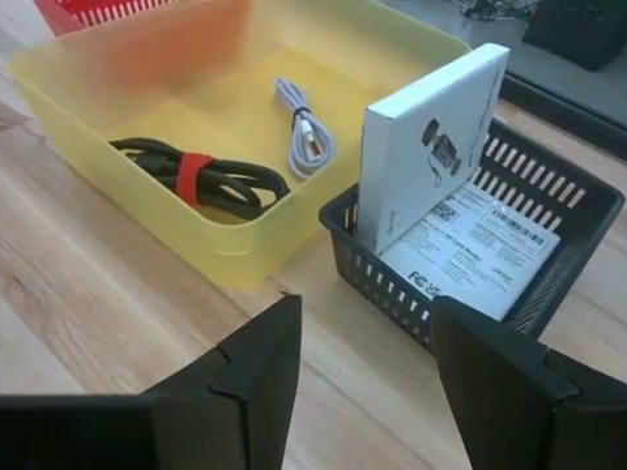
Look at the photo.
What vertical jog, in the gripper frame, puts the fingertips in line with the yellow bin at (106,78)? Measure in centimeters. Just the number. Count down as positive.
-5.6
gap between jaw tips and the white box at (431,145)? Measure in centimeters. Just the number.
13.8
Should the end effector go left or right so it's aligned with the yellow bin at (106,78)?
left
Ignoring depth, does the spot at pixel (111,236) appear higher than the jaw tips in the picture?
yes
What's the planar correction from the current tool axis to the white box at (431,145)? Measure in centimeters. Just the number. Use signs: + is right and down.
[4.3, -2.3]
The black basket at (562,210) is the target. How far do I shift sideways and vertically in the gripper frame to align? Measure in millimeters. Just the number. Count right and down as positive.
[141, 24]
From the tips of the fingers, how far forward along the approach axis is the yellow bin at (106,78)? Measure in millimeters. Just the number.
211
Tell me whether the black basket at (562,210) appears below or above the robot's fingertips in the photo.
above
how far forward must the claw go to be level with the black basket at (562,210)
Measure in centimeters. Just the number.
16.7
